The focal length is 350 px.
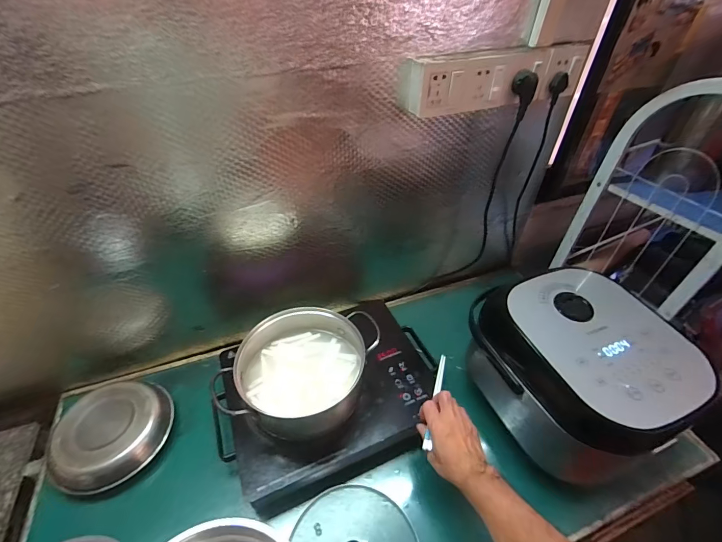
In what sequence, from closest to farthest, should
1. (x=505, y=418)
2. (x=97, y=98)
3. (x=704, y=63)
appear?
1. (x=97, y=98)
2. (x=505, y=418)
3. (x=704, y=63)

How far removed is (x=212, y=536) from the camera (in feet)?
1.445

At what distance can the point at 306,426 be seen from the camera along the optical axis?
58.1cm

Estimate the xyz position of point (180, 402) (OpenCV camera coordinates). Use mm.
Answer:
(-376, 275, 739)

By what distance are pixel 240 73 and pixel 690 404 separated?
78.8 centimetres

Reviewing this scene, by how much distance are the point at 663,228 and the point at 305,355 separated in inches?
31.71

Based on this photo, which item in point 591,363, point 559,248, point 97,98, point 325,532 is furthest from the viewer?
point 559,248

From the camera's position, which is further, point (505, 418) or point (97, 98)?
point (505, 418)

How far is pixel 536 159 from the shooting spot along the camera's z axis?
798 millimetres

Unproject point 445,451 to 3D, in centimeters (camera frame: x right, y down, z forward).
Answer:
(12.7, 27.3, 53.4)

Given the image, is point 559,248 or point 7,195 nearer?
point 7,195

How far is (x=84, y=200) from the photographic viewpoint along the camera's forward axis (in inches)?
21.42

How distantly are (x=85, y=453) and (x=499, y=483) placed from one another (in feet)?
2.231

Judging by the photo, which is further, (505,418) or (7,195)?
(505,418)

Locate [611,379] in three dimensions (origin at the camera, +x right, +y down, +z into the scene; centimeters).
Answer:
(36.2, 15.7, 51.3)

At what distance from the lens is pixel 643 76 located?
85.0cm

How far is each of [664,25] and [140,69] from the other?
1038mm

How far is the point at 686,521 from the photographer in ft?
4.235

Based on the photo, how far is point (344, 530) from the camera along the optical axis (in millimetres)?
591

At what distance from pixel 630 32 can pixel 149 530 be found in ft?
4.431

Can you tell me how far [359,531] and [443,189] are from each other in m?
0.693

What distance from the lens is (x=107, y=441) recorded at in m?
0.632

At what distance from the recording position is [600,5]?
2.218 feet
